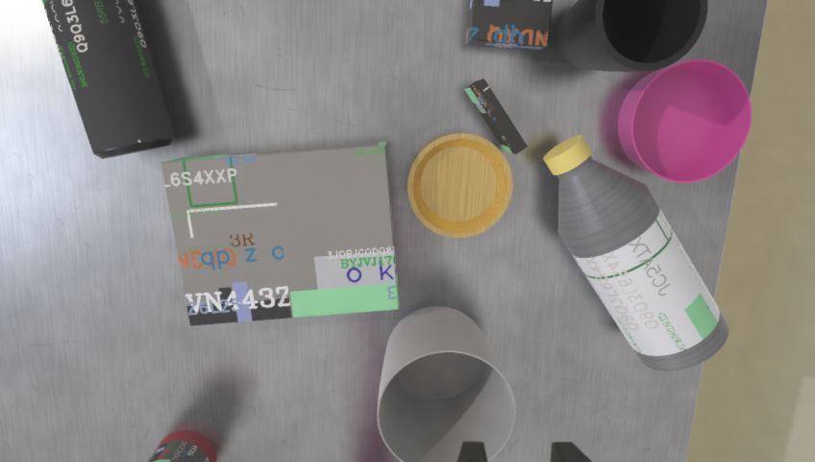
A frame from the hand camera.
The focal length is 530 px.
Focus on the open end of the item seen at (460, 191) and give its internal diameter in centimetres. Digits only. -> 7.1
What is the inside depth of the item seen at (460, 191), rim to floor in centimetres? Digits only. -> 1.2
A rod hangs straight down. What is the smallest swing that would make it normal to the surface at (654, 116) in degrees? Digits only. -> 0
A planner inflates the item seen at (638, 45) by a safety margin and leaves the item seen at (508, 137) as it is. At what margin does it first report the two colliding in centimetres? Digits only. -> 5.9
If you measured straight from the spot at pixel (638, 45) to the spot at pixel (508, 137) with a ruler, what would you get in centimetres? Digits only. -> 10.6
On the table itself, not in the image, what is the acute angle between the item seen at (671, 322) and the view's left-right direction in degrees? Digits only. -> 55
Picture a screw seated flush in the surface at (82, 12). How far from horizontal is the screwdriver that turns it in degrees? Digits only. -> 77
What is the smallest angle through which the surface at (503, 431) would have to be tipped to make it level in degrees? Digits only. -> 89
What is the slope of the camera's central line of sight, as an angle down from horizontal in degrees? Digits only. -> 77
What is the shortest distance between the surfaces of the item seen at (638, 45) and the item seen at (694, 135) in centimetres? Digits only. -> 2.0
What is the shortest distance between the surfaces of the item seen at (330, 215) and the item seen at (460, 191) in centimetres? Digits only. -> 1.3
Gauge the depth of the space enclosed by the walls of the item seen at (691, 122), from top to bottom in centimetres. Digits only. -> 2.6
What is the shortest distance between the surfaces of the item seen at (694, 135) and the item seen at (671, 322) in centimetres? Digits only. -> 1.1
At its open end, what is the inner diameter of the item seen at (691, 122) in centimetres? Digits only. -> 8.2
